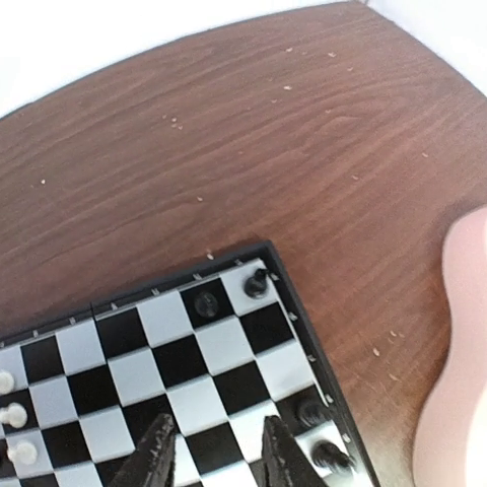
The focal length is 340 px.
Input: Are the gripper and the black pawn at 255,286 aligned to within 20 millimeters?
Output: no
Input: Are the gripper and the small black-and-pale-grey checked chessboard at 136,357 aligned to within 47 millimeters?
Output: no
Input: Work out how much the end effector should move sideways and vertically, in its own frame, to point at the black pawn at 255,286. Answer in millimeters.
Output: 24 millimeters to the right; 32 millimeters down
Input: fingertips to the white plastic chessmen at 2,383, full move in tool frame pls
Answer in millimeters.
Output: 155 millimeters to the left; 80 millimeters down; 80 millimeters forward
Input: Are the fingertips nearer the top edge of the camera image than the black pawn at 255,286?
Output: no
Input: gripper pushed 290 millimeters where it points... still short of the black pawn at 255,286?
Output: no
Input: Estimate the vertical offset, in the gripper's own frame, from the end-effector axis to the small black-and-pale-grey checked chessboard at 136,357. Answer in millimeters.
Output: 68 millimeters down
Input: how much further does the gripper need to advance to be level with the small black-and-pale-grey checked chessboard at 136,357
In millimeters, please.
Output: approximately 108 millimeters
